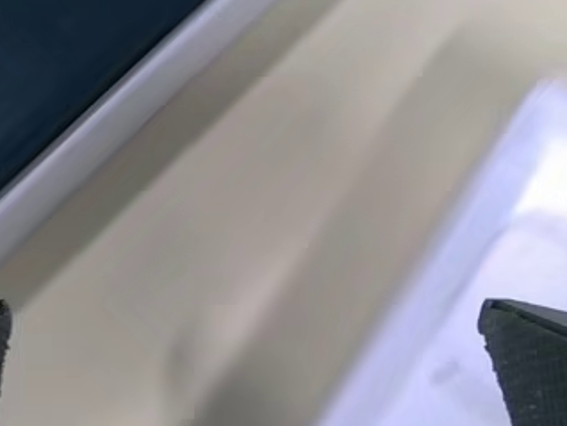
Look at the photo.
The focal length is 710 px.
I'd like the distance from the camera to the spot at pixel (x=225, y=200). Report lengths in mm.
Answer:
It's about 156 mm away.
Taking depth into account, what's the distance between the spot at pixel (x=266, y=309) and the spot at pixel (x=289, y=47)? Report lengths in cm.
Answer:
About 6.1 cm apart.
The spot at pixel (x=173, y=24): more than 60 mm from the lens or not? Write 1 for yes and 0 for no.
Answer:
1
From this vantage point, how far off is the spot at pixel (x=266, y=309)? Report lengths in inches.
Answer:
5.9 in, roughly.
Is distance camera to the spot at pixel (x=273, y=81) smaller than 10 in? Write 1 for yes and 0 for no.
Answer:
1
